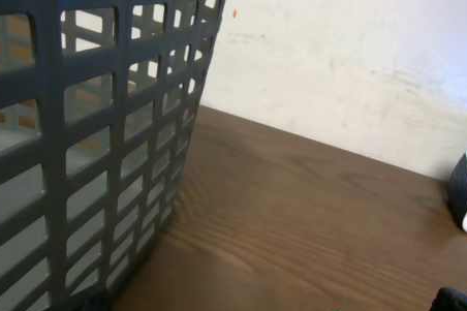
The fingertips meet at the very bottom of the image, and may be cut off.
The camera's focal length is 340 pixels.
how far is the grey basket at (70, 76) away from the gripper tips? 3.7 in
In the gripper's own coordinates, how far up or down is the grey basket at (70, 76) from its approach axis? up by 2.2 in
